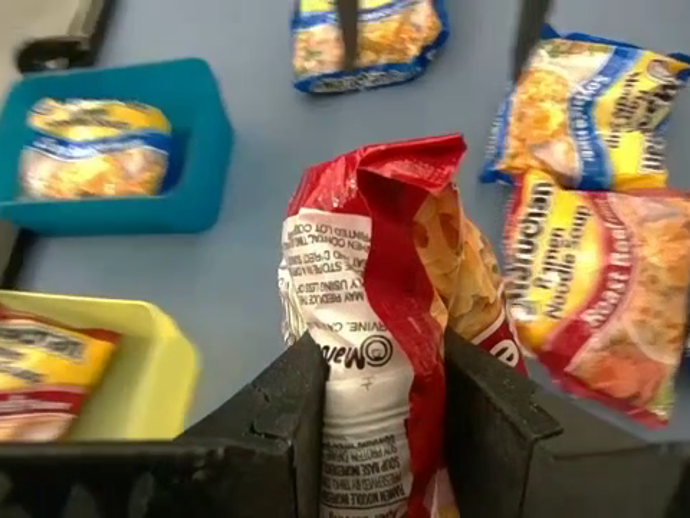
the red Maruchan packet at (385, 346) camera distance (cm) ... 8.2
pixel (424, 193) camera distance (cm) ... 9.7
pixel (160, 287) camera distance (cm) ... 35.4
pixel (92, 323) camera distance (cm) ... 31.5
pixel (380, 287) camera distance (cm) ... 8.8
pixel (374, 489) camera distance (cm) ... 8.2
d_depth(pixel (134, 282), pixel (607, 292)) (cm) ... 11.1
